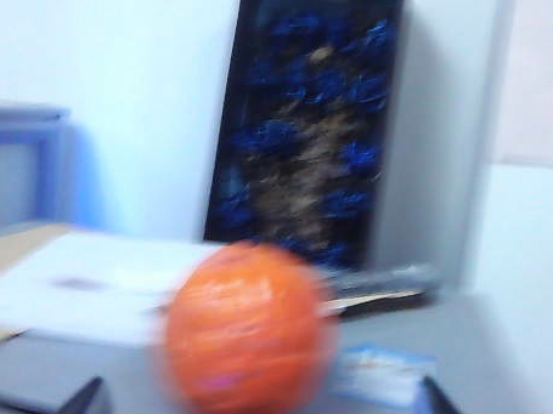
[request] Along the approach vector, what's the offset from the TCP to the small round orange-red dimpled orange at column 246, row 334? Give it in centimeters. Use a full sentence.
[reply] In the pointing direction, the distance still to close between the jaws and the small round orange-red dimpled orange at column 246, row 334 is 8.9 centimeters.
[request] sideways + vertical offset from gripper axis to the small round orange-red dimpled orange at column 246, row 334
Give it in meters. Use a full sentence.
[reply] It's 0.020 meters left and 0.087 meters down in the gripper's frame.
